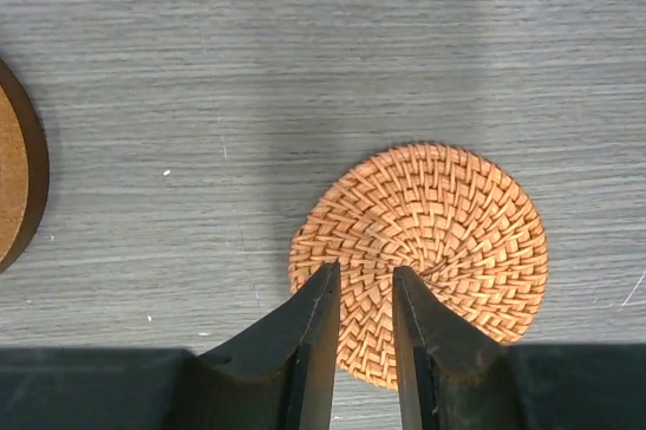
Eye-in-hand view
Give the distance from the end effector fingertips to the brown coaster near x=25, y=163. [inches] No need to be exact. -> 5 in
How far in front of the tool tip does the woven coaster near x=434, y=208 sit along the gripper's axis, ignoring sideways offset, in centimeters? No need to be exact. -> 3 cm
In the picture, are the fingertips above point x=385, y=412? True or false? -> true
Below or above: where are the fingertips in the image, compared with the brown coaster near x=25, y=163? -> below
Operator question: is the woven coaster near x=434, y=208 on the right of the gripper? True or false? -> true
